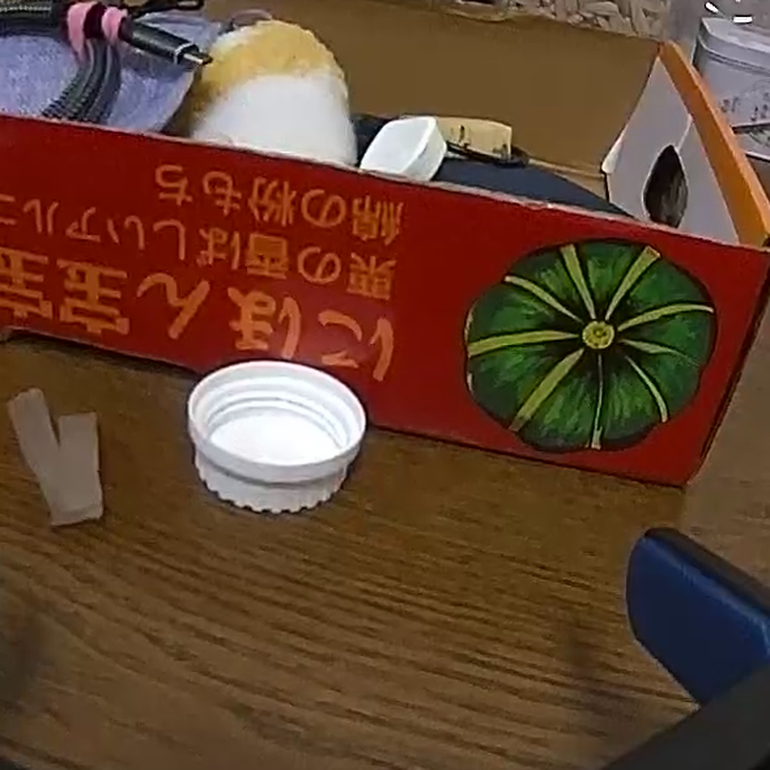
(1) Which side is the orange-edged cardboard box at <490, 320> on compared to the white bottle cap at <272, 426> in the image, right or left?
A) right B) left
Solution: A
(2) Is the white bottle cap at <272, 426> too wide for the fingers, given they open to 7 centimetres?
A) No B) Yes
Solution: A
